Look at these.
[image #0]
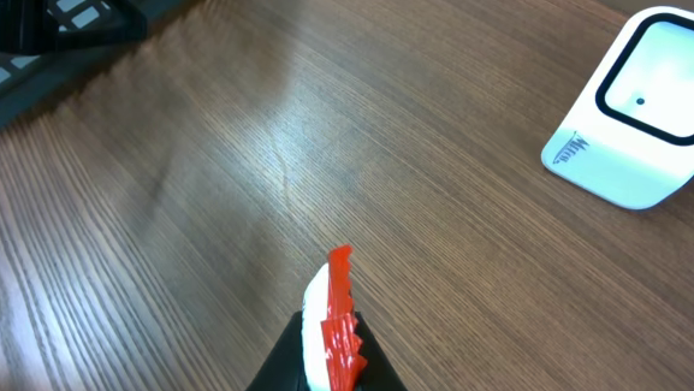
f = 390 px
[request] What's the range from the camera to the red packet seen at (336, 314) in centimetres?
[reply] 7.2 centimetres.
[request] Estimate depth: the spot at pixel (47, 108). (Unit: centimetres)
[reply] 41.7 centimetres.
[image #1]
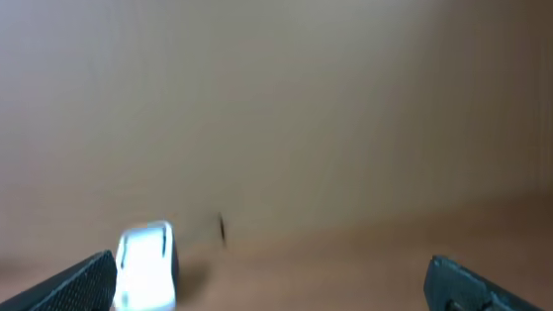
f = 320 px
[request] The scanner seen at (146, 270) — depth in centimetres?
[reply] 47.0 centimetres.
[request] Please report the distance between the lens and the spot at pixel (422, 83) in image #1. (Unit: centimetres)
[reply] 57.8 centimetres.
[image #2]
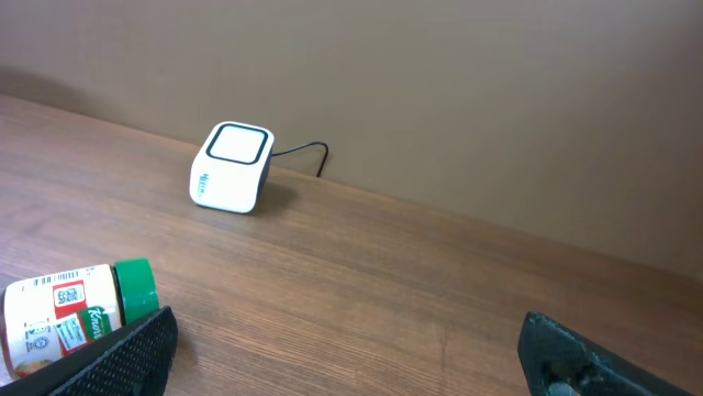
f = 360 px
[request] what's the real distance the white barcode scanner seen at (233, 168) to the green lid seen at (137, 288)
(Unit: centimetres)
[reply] 23.6 centimetres.
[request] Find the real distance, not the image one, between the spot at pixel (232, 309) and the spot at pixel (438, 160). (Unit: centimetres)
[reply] 39.8 centimetres.
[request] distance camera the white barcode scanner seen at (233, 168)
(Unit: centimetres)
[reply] 46.1 centimetres.
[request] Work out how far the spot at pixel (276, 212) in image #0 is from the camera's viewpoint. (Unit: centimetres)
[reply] 34.8 centimetres.
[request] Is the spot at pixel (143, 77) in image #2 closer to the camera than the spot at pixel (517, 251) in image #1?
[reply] Nope.
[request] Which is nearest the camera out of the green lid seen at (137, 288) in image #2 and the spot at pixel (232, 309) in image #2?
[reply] The green lid seen at (137, 288) in image #2.
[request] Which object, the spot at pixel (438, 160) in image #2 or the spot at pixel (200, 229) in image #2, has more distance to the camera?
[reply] The spot at pixel (438, 160) in image #2.
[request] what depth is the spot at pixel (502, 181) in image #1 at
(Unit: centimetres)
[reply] 62.9 centimetres.
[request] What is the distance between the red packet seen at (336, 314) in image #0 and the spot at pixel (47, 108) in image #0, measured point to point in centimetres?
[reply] 49.5 centimetres.
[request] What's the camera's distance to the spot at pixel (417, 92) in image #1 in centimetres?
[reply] 58.3 centimetres.
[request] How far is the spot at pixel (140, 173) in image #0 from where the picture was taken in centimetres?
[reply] 37.5 centimetres.
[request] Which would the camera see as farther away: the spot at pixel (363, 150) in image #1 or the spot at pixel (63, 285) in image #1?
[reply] The spot at pixel (363, 150) in image #1.
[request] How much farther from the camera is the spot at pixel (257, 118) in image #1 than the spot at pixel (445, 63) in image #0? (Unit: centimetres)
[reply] 19.8 centimetres.
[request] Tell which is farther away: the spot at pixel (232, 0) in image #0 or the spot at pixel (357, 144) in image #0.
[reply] The spot at pixel (232, 0) in image #0.
